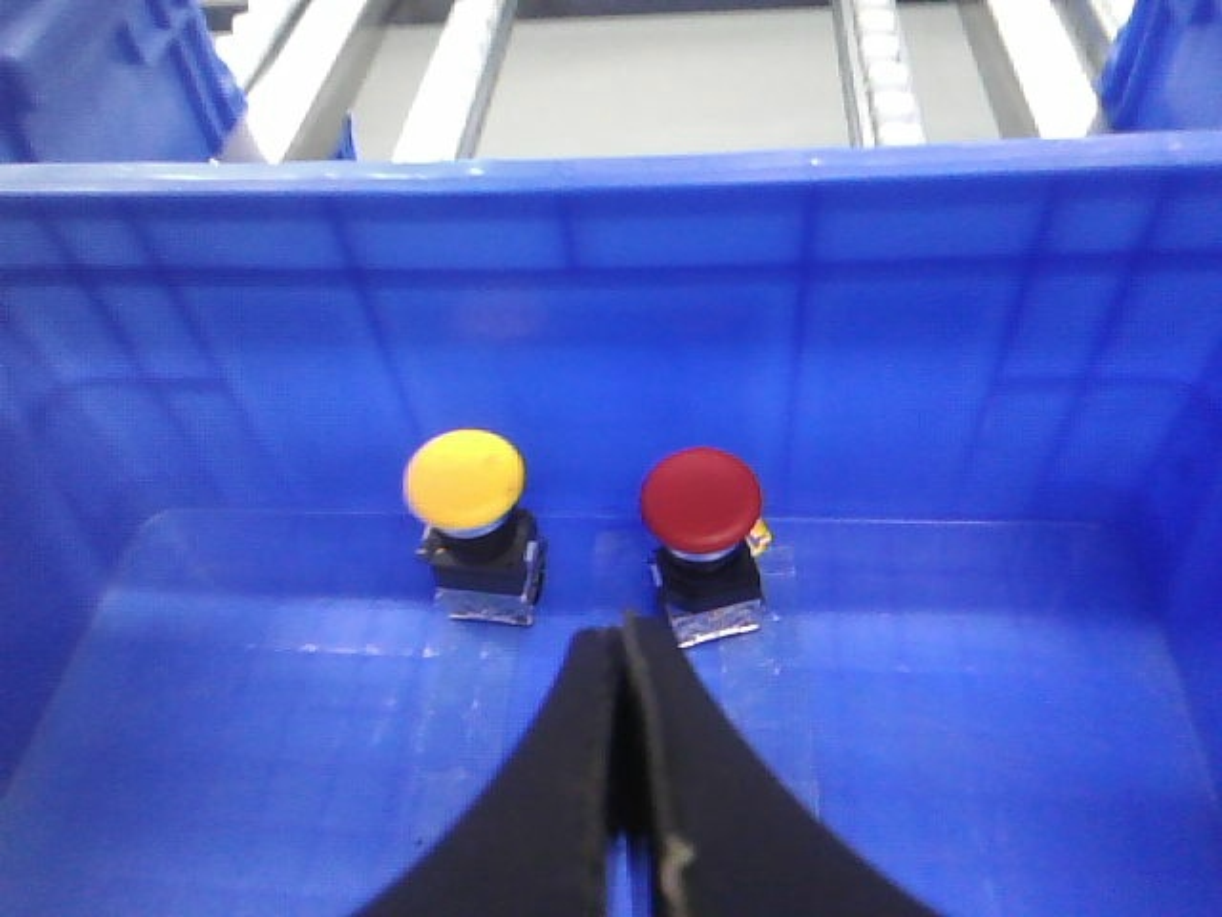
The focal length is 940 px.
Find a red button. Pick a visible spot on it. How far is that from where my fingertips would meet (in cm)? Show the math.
Where the fingertips would meet: at (629, 694), depth ≈ 11.7 cm
Red button: at (701, 501), depth ≈ 29.7 cm
Ahead = object depth - fingertip depth = 29.7 - 11.7 = 18.0 cm
Right of the fingertips ≈ 2.7 cm
Down from the fingertips ≈ -1.1 cm
Straight-line distance = √(ahead² + right² + down²) = √(18.0² + 2.7² + (-1.1)²) = 18.2 cm
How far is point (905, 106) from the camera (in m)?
0.596
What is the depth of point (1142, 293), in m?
0.282
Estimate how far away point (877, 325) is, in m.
0.297
